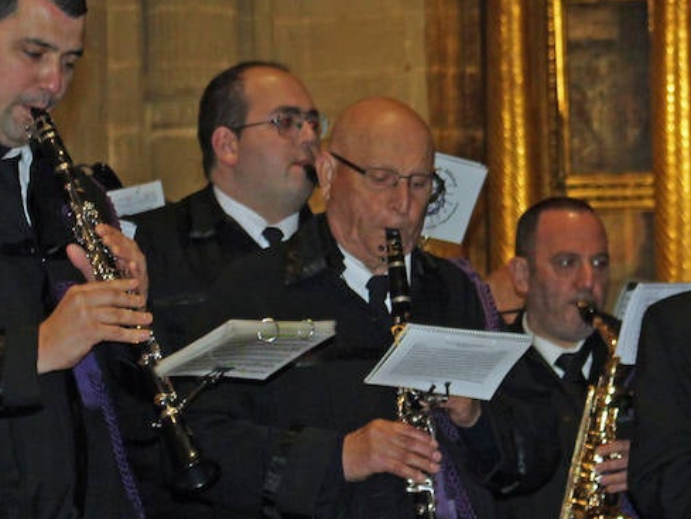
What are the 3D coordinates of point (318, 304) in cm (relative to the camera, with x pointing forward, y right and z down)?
(590, -6, 10)

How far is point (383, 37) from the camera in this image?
12.7m

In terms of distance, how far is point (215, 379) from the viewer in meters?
5.61

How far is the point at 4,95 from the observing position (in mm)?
5122

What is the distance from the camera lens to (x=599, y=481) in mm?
6434

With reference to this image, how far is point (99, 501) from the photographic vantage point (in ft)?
16.5

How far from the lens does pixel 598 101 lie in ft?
41.3

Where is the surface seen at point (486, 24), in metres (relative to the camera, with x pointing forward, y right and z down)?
(12.53, 0.69, -1.15)

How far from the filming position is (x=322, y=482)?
5.48 metres

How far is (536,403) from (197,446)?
1.22 m

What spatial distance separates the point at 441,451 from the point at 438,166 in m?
1.90

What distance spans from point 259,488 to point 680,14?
7114 millimetres

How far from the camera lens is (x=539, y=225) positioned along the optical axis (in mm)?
7478

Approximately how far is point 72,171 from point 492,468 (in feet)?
4.36

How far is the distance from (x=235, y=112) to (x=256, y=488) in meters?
1.66

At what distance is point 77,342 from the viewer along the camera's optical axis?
4.75 metres

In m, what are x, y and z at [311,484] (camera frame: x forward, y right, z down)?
(5.48, -0.07, 0.48)

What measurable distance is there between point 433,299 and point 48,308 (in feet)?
3.87
